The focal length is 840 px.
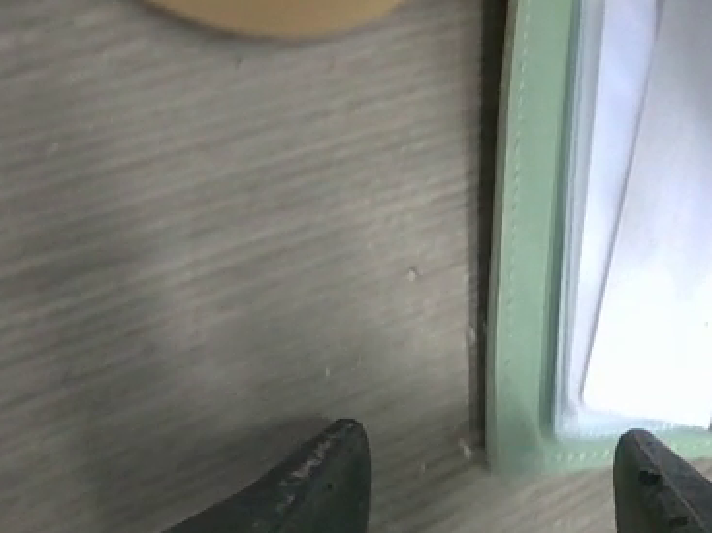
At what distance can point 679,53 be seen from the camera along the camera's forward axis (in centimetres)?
16.5

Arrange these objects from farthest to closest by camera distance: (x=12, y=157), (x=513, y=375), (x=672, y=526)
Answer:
(x=513, y=375)
(x=12, y=157)
(x=672, y=526)

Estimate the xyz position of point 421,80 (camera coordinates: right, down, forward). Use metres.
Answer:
(0.013, -0.034, 0.157)

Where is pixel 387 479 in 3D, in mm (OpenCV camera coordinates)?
(6, 40, 154)

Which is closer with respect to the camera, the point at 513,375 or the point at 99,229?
the point at 99,229

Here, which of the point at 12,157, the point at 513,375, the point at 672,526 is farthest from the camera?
the point at 513,375

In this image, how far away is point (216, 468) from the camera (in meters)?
0.144

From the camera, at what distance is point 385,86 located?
0.507 feet

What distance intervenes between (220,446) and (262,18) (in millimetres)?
69

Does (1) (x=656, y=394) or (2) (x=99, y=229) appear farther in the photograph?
(1) (x=656, y=394)

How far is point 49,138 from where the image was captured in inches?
5.40

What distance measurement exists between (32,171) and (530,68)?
8.5 centimetres

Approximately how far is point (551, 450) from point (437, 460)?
24mm

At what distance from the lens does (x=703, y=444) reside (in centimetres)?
17.2

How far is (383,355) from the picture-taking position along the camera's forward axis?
154 millimetres

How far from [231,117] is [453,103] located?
1.60 inches

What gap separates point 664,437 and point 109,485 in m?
0.108

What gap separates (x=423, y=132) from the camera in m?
0.157

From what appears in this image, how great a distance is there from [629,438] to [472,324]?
0.041m

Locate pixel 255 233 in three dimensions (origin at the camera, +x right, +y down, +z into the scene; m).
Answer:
(-0.016, -0.005, 0.147)

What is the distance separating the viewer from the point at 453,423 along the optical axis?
158 millimetres

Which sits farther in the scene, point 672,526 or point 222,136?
point 222,136

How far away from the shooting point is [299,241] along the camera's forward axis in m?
0.149
